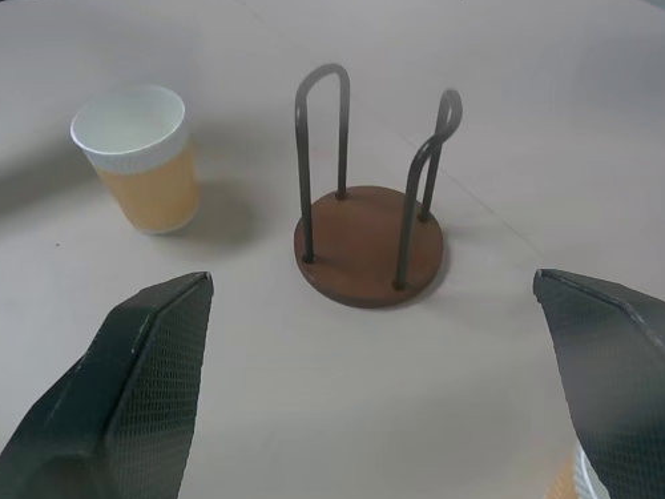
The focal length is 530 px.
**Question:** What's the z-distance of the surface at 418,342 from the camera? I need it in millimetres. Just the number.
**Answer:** 319

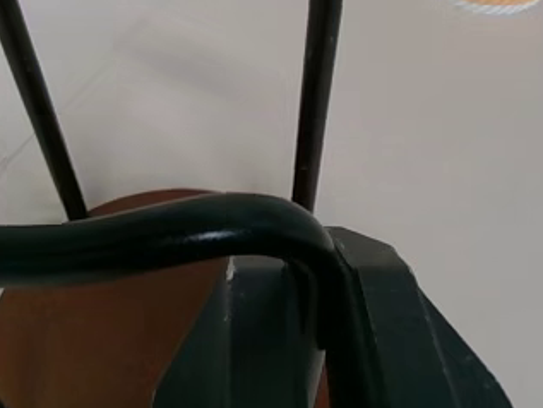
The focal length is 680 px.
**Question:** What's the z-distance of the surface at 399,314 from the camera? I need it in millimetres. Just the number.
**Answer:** 73

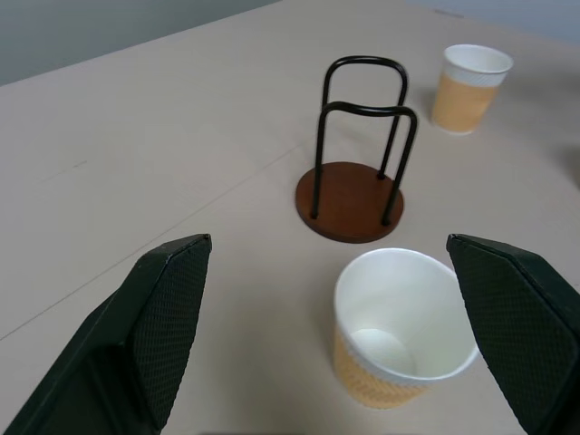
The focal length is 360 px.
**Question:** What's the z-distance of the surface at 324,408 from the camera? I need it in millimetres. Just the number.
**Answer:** 221

